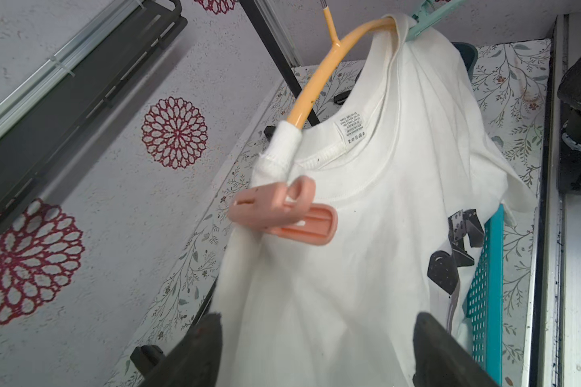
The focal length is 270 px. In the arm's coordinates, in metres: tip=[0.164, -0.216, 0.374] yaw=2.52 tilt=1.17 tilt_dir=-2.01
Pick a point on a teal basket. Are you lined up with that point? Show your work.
Teal basket: at (483, 298)
Where the gripper would land if it went straight down: (436, 380)
Error right in the image ≈ 0.078 m
Error up in the image ≈ 0.067 m
Image right, in the arm's axes = (cos(yaw), sin(yaw)) = (cos(2.52), sin(2.52)) = (-0.813, 0.582)
Image up, in the arm's axes = (-sin(yaw), cos(yaw)) = (-0.582, -0.813)
Move = error right × image right + error up × image up = 0.078 × (-0.813, 0.582) + 0.067 × (-0.582, -0.813) = (-0.102, -0.009) m
Target = tip + move = (0.164, -0.216) + (-0.102, -0.009) = (0.062, -0.225) m
Distance to move = √((-0.102)² + (-0.009)²) = 0.102 m
Lined up (within 0.02 m)? 0.102 ≥ 0.02, so no
